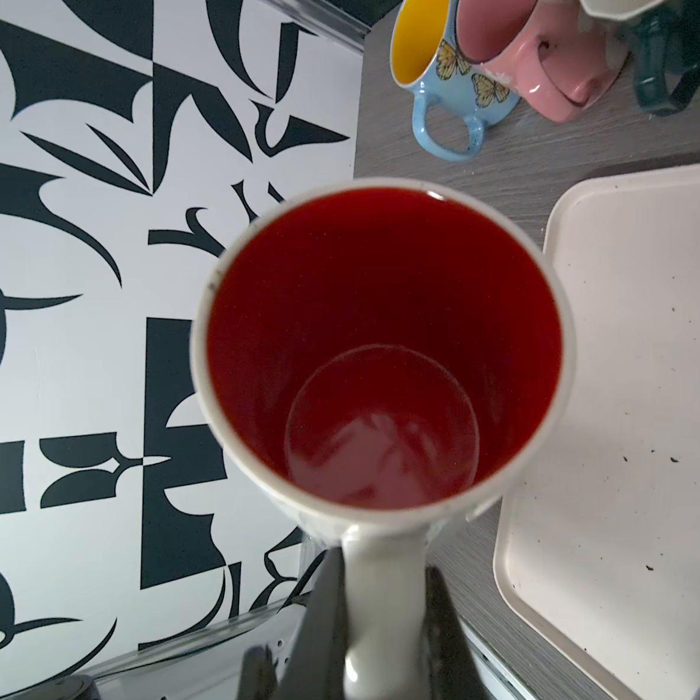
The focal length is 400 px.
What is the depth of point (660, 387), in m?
0.299
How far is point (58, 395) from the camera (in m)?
0.550
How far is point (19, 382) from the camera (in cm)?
52.3
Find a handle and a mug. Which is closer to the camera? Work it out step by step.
Handle: pixel (384, 583), depth ≈ 7.7 cm
Mug: pixel (432, 70), depth ≈ 34.3 cm
Depths: 7.7 < 34.3
Answer: handle
